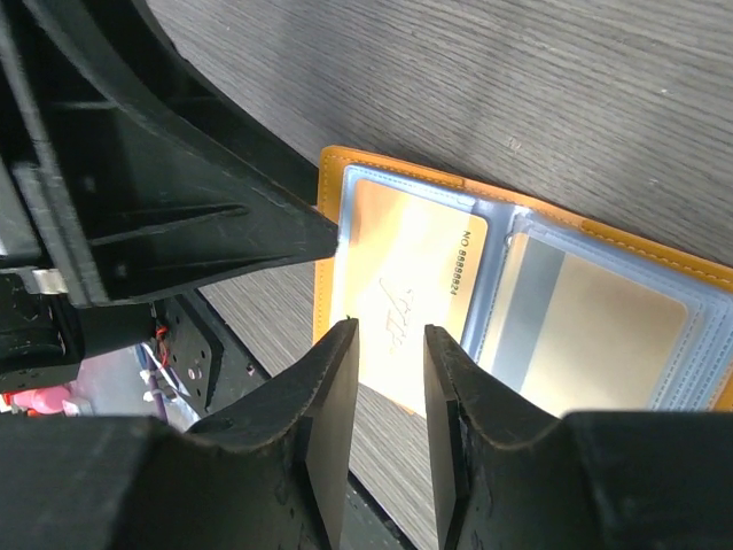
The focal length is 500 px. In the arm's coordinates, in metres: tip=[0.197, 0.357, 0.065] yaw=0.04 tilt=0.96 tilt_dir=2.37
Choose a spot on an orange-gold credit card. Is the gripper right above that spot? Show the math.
Orange-gold credit card: pixel (408, 263)
Going straight down, the gripper lands at: (462, 307)
Gap right in the image ≈ -0.021 m
Gap up in the image ≈ 0.013 m
Image right, in the arm's axes = (cos(yaw), sin(yaw)) = (cos(0.04), sin(0.04)) = (0.999, 0.040)
Image up, in the arm's axes = (-sin(yaw), cos(yaw)) = (-0.040, 0.999)
Move = gap right · image right + gap up · image up = -0.021 · (0.999, 0.040) + 0.013 · (-0.040, 0.999) = (-0.021, 0.012) m
Goal = tip + move = (0.197, 0.357) + (-0.021, 0.012) = (0.176, 0.369) m
Distance to move = √((-0.021)² + 0.012²) = 0.024 m
Lined up (within 0.02 m)? 0.024 ≥ 0.02, so no
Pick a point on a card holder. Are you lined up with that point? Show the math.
Card holder: pixel (699, 362)
Going straight down, the gripper lands at: (462, 307)
Gap right in the image ≈ 0.074 m
Gap up in the image ≈ 0.000 m
Image right, in the arm's axes = (cos(yaw), sin(yaw)) = (cos(0.04), sin(0.04)) = (0.999, 0.040)
Image up, in the arm's axes = (-sin(yaw), cos(yaw)) = (-0.040, 0.999)
Move = gap right · image right + gap up · image up = 0.074 · (0.999, 0.040) + 0.000 · (-0.040, 0.999) = (0.074, 0.003) m
Goal = tip + move = (0.197, 0.357) + (0.074, 0.003) = (0.271, 0.360) m
Distance to move = √(0.074² + 0.003²) = 0.074 m
Lined up (within 0.02 m)? 0.074 ≥ 0.02, so no
